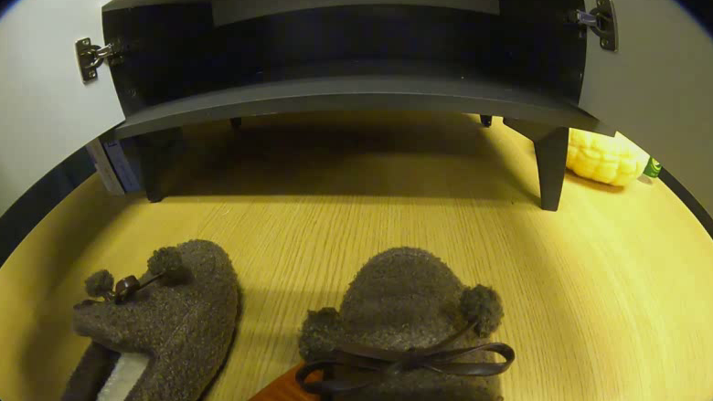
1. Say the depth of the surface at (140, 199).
Estimated at 0.334 m.
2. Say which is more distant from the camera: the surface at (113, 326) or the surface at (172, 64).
The surface at (172, 64) is the more distant one.
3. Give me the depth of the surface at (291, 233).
Approximately 0.264 m.
